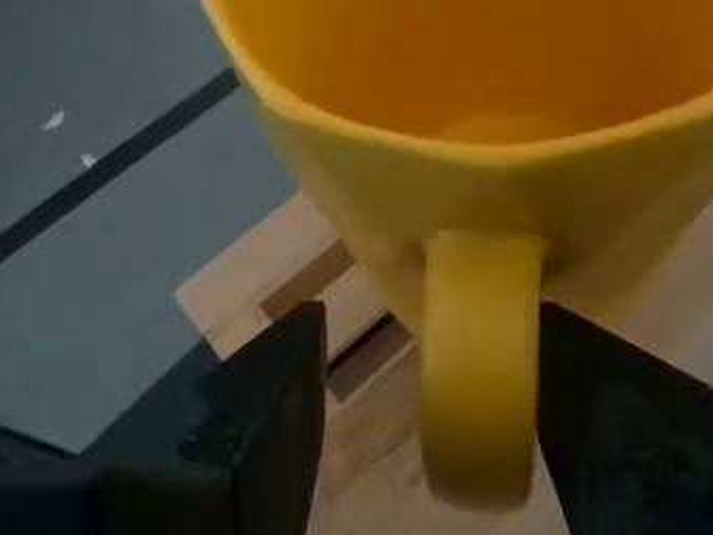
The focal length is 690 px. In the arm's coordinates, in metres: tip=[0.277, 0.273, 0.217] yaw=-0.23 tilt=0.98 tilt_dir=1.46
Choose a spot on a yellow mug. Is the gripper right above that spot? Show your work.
Yellow mug: at (520, 9)
Where the gripper would land: (438, 339)
Offset right in the image ≈ 0.020 m
Offset up in the image ≈ 0.064 m
Image right, in the arm's axes = (cos(yaw), sin(yaw)) = (cos(-0.23), sin(-0.23)) = (0.974, -0.228)
Image up, in the arm's axes = (-sin(yaw), cos(yaw)) = (0.228, 0.974)
Move = offset right × image right + offset up × image up = 0.020 × (0.974, -0.228) + 0.064 × (0.228, 0.974) = (0.034, 0.058) m
Target = tip + move = (0.277, 0.273) + (0.034, 0.058) = (0.311, 0.331) m
Length of the move = √(0.034² + 0.058²) = 0.067 m
Lined up (within 0.02 m)? 0.067 ≥ 0.02, so no
